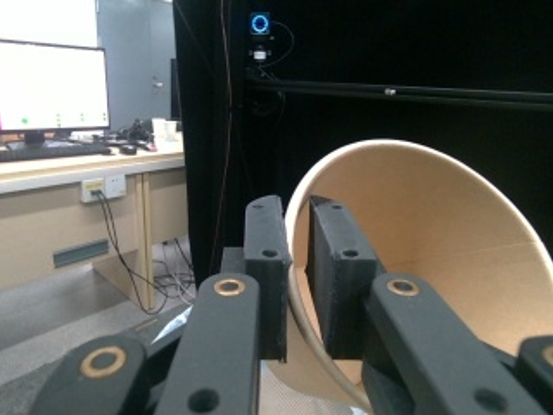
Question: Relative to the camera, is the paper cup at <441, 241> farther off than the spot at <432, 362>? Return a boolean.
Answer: true

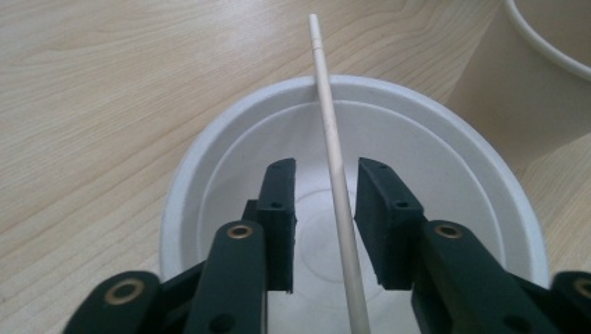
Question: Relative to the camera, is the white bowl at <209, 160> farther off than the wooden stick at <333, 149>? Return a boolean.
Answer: true

